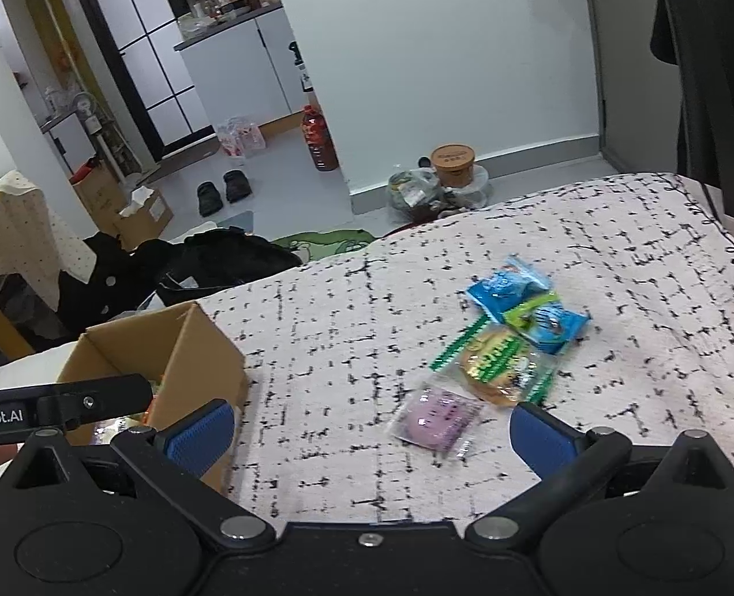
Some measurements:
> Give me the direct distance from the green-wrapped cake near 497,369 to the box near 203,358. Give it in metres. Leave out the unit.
0.218
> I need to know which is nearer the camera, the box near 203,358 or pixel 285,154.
box near 203,358
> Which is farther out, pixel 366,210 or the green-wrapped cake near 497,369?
pixel 366,210
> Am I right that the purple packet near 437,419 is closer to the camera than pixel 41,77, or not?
Yes
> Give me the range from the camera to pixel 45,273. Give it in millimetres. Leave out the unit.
1025
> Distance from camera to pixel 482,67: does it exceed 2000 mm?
No
